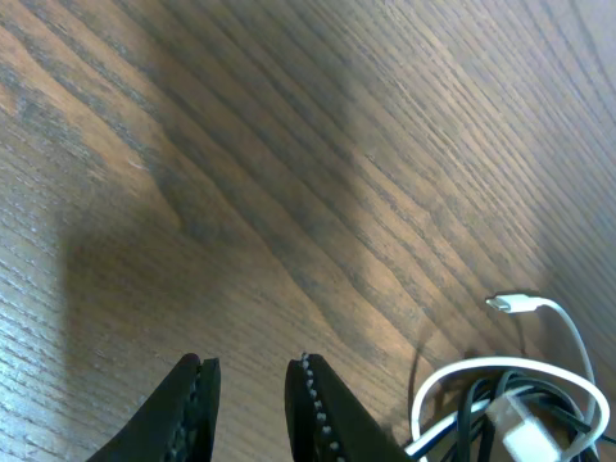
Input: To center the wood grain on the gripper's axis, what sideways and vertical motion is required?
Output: Lining the jaws up with the wood grain requires a translation of 0.00 m to the left and 0.02 m up.
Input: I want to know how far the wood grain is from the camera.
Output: From the viewpoint of this photo, the wood grain is 0.15 m away.
